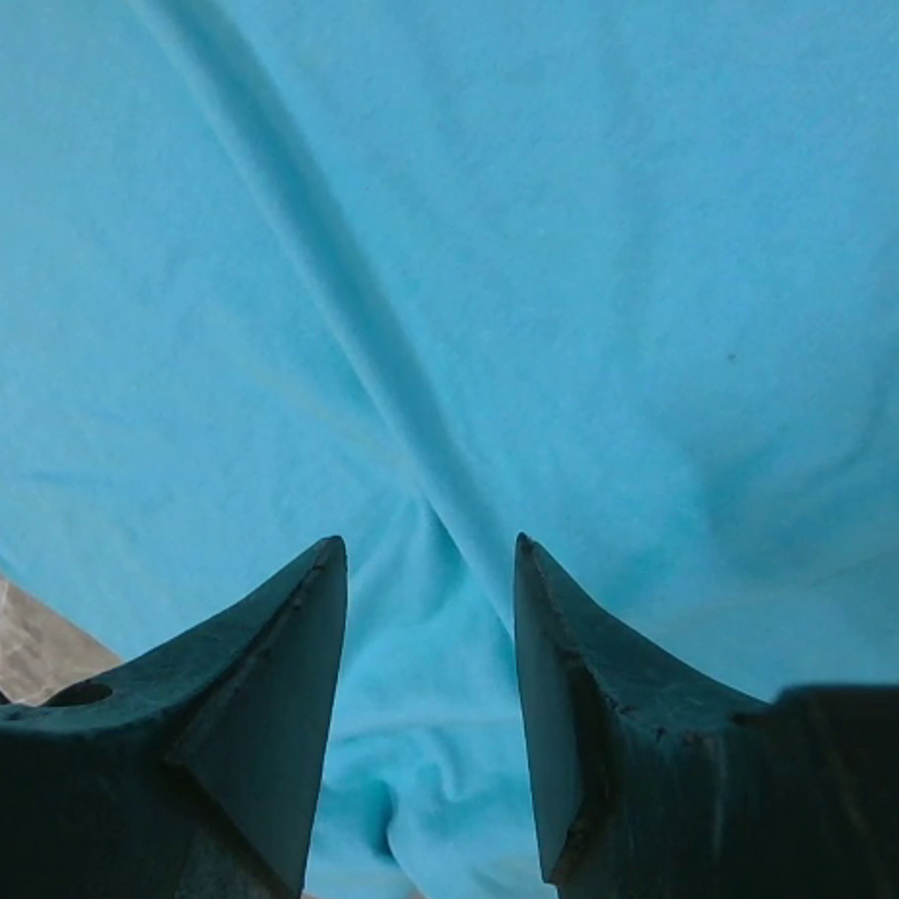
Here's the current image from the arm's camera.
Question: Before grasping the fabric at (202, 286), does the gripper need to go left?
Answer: Yes.

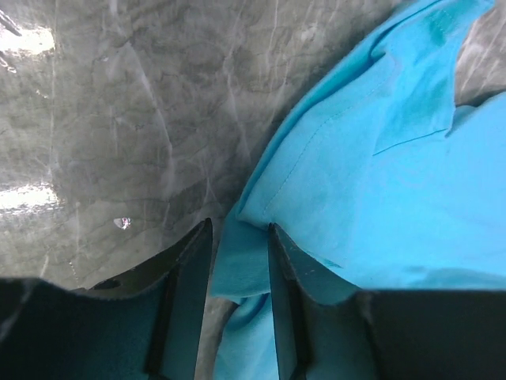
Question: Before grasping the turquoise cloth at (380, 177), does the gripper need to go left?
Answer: No.

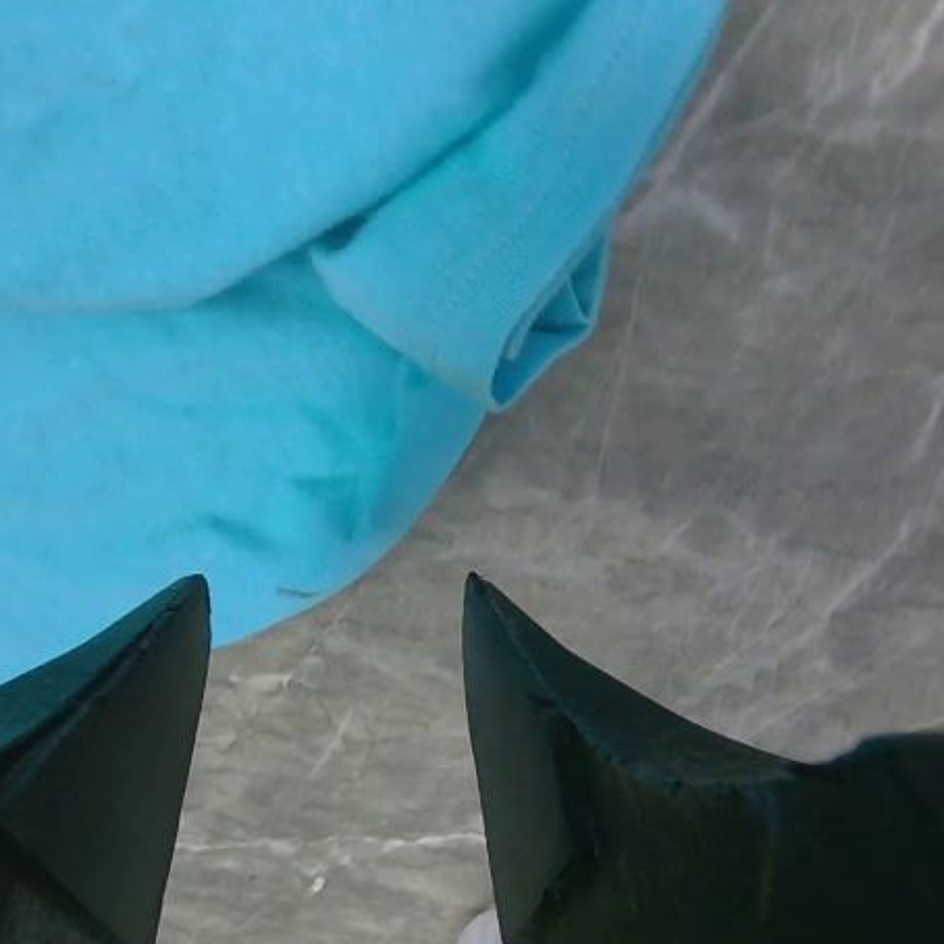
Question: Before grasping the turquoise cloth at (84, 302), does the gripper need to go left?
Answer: Yes.

